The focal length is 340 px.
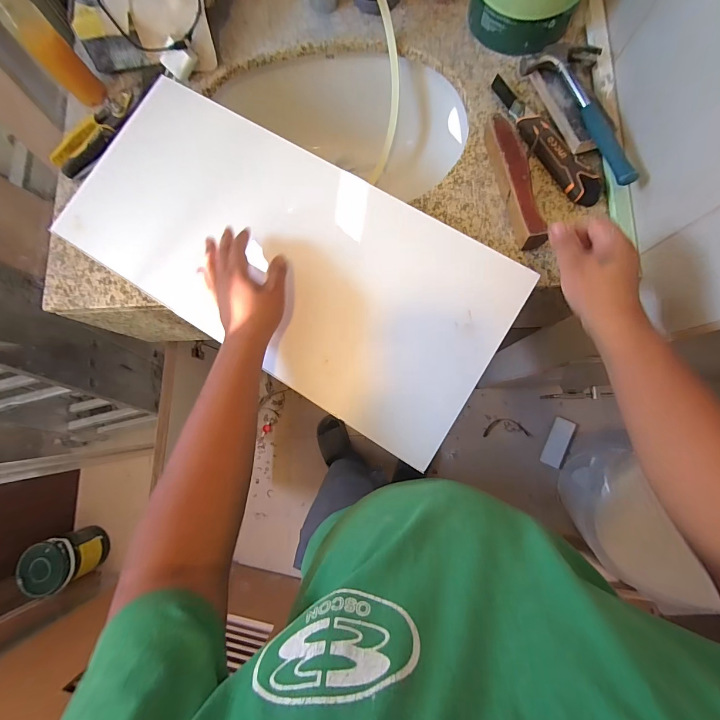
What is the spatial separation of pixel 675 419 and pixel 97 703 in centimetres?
47.0

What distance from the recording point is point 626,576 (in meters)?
0.825

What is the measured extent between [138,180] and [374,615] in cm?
63.9

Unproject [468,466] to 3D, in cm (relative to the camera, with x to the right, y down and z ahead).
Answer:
(42.1, 41.4, 131.6)

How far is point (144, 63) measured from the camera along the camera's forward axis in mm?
569

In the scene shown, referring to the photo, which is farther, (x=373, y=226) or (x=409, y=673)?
(x=373, y=226)

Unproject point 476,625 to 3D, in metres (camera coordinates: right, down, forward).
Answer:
(0.071, 0.161, 0.206)

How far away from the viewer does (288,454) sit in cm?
137.1

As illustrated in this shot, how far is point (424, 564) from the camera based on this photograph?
0.847 feet

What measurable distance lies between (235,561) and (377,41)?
156.4 centimetres

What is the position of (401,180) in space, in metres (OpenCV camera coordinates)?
(0.088, -0.377, 0.712)

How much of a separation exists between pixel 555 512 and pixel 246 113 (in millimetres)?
1490

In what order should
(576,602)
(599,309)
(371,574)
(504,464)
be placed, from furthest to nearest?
(504,464) > (599,309) > (371,574) > (576,602)

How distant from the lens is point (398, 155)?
0.713 metres

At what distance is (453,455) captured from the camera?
1.303 metres

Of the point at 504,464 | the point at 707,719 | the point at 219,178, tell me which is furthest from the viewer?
the point at 504,464

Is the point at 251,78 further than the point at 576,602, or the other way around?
the point at 251,78

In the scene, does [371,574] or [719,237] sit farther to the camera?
[719,237]

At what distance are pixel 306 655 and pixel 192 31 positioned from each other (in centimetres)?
80.5

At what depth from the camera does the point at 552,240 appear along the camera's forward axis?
14.92 inches

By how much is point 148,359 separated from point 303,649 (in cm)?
129.0

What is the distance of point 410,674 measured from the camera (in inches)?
6.95

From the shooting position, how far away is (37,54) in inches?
19.87
